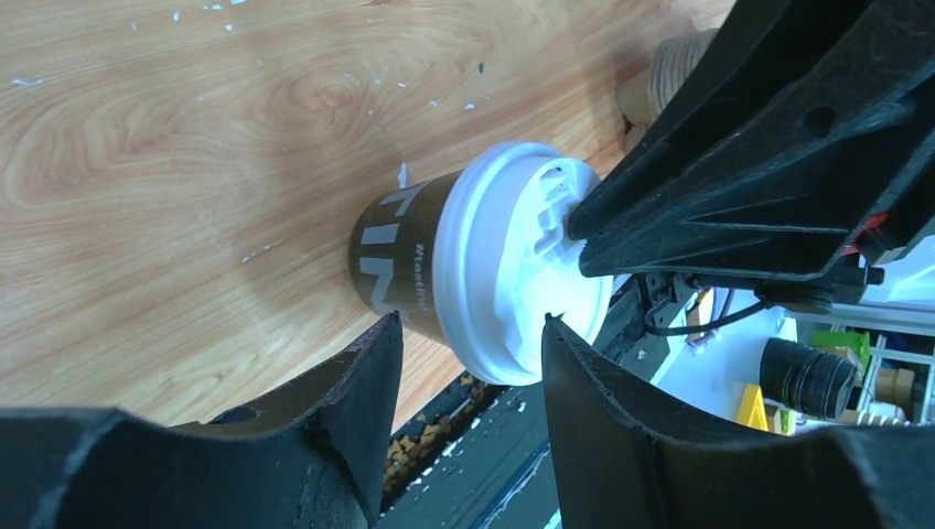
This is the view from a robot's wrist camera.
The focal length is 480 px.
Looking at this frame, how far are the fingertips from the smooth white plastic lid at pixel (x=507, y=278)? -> about 1.9 cm
